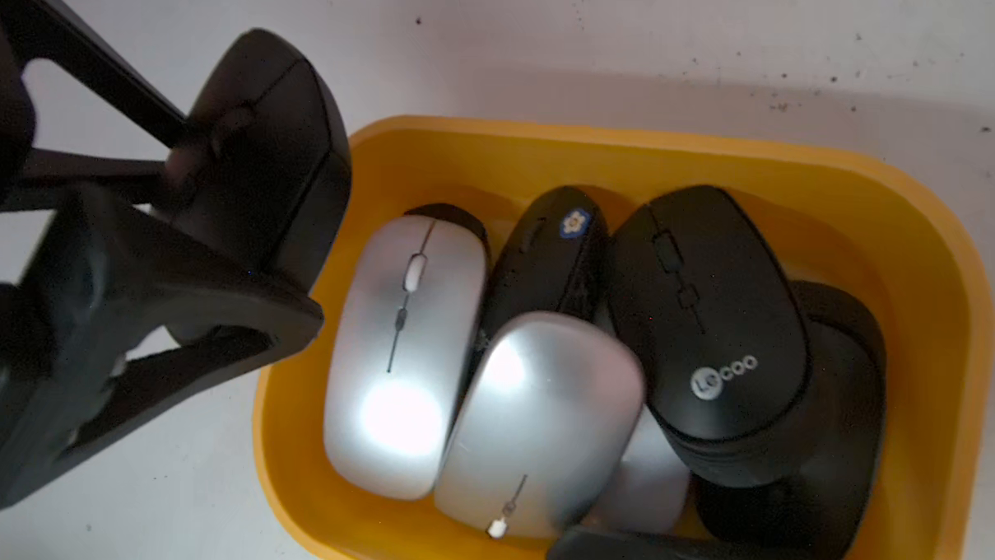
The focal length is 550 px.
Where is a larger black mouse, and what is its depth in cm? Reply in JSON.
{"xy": [709, 321], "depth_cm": 18.1}
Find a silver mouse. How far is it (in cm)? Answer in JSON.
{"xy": [407, 321], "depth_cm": 22.2}
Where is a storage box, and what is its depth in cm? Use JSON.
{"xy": [857, 228], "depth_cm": 18.7}
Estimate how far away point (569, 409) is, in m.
0.19
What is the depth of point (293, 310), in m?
0.14
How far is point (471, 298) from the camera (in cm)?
22.3
